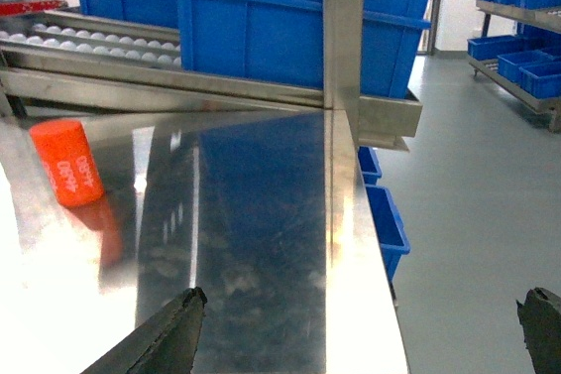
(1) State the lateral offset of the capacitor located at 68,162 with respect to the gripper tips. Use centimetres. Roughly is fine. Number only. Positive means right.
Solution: -28
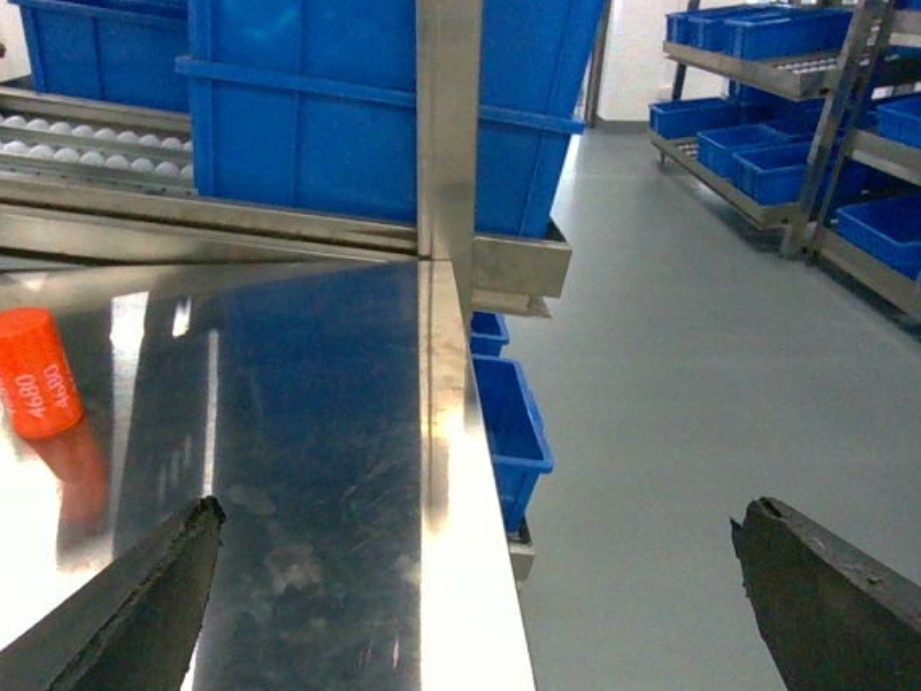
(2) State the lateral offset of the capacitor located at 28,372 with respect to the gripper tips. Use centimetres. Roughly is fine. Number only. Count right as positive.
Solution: -28
